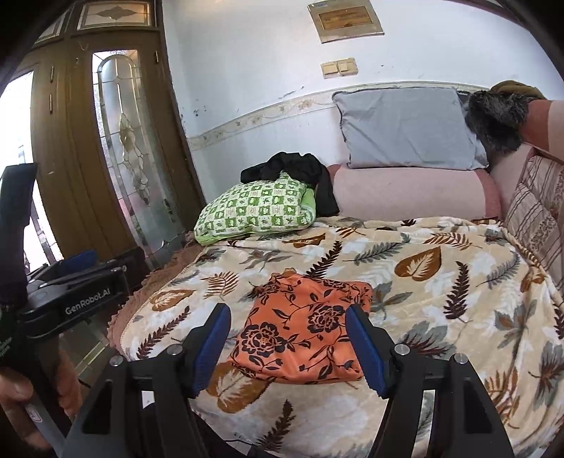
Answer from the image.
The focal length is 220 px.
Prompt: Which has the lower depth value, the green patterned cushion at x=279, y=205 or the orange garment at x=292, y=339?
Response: the orange garment

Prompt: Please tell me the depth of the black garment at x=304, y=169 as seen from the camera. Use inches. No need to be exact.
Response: Depth: 34 in.

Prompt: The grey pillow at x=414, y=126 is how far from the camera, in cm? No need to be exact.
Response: Roughly 66 cm from the viewpoint.

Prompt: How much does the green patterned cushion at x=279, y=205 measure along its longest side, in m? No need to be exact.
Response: Roughly 0.49 m.

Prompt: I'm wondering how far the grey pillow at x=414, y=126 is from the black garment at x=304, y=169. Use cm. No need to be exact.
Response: ~51 cm

